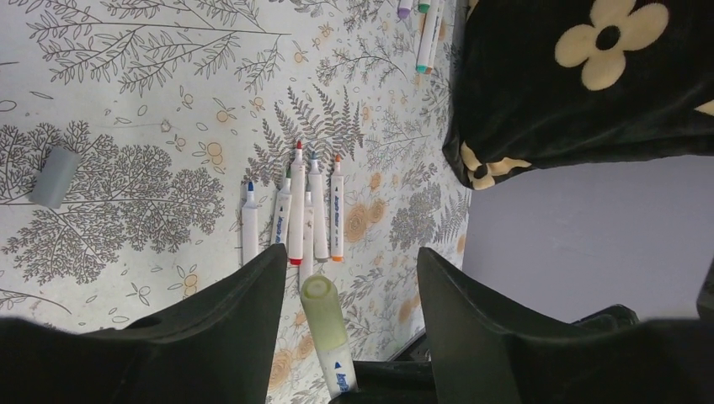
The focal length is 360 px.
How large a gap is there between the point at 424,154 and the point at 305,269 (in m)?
0.259

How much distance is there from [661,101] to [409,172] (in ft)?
0.986

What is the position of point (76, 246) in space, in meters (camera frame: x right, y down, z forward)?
(-0.157, 0.022, 0.199)

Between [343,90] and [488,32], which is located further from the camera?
[488,32]

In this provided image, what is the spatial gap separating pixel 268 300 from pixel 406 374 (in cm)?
8.0

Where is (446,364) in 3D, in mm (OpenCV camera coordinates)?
(24, 44, 100)

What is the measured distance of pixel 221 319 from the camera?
0.251 feet

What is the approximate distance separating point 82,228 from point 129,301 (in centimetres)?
5.6

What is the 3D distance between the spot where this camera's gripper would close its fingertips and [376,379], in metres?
0.060

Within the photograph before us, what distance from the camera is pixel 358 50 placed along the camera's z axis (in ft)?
1.177

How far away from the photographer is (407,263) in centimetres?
53.7

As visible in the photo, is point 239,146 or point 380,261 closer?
point 239,146

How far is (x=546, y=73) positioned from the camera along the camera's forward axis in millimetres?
454

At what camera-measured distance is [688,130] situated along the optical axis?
0.435m

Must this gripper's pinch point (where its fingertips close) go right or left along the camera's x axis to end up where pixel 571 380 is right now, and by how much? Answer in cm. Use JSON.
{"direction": "right", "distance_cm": 3.1}

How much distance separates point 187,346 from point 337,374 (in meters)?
0.100

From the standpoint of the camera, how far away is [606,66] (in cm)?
41.8

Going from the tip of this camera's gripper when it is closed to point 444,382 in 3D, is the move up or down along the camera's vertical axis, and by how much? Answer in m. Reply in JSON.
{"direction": "down", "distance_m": 0.032}

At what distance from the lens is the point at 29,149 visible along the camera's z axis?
0.176m

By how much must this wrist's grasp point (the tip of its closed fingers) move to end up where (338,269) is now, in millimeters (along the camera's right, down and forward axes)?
(-21, 52, 251)

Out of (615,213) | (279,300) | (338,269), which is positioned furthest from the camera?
(615,213)

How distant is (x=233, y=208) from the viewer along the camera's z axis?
0.911ft

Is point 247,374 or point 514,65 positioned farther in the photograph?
point 514,65

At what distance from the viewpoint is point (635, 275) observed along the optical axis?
24.66 inches

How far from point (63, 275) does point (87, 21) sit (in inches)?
5.35

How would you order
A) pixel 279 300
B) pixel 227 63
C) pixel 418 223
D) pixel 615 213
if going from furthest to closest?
pixel 615 213 > pixel 418 223 > pixel 227 63 > pixel 279 300

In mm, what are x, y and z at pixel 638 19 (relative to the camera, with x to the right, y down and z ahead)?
(309, -206, 395)
